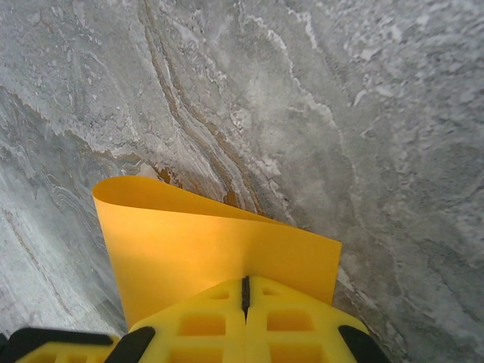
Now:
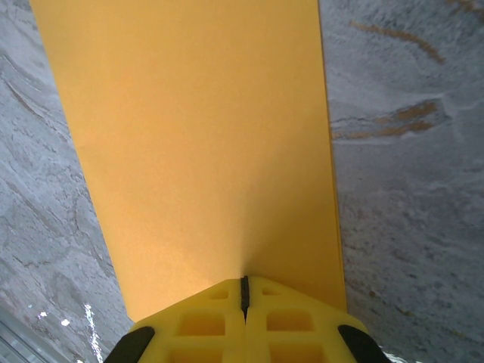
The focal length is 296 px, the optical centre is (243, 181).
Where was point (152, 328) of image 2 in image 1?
on the gripper
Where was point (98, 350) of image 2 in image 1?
out of view
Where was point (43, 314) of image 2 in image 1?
out of view
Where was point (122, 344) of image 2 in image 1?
on the gripper
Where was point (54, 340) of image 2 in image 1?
out of view
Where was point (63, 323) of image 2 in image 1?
out of view
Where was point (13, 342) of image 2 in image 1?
out of view
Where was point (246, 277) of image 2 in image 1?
on the gripper
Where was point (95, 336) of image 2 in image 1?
out of view
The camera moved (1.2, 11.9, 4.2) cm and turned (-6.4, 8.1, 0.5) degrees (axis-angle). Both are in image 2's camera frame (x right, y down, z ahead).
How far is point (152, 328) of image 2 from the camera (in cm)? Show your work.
Same point in image 1: it moves with the camera, so can't triangulate
Estimated depth ≈ 6.3 cm
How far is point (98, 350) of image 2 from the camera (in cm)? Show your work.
Same point in image 1: out of view, so can't triangulate
Estimated depth ≈ 17.2 cm
